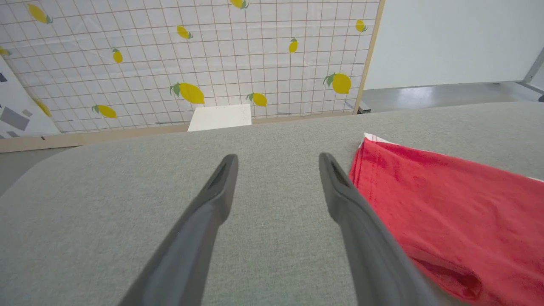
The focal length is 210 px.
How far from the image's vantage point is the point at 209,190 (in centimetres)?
8.2

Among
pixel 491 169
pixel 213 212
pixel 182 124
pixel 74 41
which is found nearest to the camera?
pixel 213 212

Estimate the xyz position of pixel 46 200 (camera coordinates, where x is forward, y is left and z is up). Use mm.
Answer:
(235, 267, -67)

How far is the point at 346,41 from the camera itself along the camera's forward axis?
71.7cm

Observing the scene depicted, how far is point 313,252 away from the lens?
0.568 ft

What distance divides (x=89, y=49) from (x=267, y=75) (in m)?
0.578

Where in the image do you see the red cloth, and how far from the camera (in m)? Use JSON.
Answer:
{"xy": [446, 204], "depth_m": 0.191}

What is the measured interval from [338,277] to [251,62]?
2.299ft

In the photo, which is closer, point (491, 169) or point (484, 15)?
point (491, 169)

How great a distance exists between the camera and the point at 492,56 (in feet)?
3.310

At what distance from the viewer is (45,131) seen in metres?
0.794

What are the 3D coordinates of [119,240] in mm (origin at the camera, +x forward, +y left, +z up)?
(189, 141, -89)

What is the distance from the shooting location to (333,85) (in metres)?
0.817

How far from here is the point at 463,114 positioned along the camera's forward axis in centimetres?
35.6

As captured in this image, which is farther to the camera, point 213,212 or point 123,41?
point 123,41

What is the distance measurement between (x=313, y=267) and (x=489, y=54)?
1.485 meters

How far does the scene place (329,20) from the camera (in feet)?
2.199

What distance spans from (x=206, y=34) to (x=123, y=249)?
653 mm
